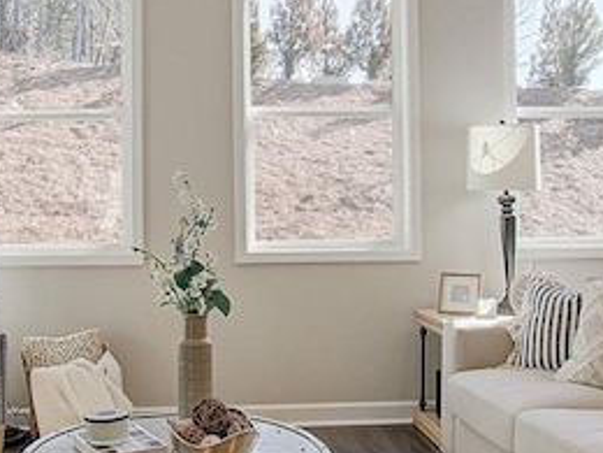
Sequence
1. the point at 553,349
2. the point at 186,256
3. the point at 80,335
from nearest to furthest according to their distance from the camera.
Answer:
the point at 186,256 < the point at 553,349 < the point at 80,335

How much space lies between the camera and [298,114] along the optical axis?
439 centimetres

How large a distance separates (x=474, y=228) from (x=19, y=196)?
2.38 metres

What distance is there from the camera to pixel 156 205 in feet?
13.8

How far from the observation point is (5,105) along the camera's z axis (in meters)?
4.15

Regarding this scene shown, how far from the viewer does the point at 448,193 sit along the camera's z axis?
4.45 metres

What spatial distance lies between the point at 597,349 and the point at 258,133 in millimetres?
2008

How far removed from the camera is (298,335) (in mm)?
4332

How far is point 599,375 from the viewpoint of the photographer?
10.1ft

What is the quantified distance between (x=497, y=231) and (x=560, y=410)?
1.75 meters

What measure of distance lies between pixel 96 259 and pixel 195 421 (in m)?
2.16

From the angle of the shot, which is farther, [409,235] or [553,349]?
[409,235]

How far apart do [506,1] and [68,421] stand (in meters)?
3.08

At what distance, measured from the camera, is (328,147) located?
4.43 meters

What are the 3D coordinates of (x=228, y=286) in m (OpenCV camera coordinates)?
(-0.39, 0.31, 4.28)

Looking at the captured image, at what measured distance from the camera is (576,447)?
2.49 meters

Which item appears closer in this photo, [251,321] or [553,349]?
[553,349]

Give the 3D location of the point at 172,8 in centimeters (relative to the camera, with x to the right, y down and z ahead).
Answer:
(-67, -112, 418)

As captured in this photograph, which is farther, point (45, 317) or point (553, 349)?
point (45, 317)

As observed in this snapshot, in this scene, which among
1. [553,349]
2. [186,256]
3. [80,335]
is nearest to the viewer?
[186,256]

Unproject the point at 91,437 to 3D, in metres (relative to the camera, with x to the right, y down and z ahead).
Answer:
(-0.59, 0.59, 2.25)

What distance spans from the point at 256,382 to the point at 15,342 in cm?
126

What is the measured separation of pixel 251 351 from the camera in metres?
4.29
